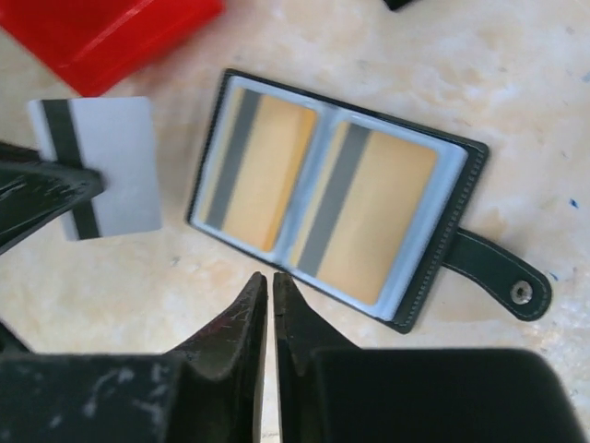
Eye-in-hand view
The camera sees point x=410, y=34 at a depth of 21 cm.
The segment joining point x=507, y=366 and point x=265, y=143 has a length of 21 cm.
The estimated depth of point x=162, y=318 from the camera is 29 cm.
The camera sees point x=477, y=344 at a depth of 20 cm.
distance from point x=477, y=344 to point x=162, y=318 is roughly 21 cm
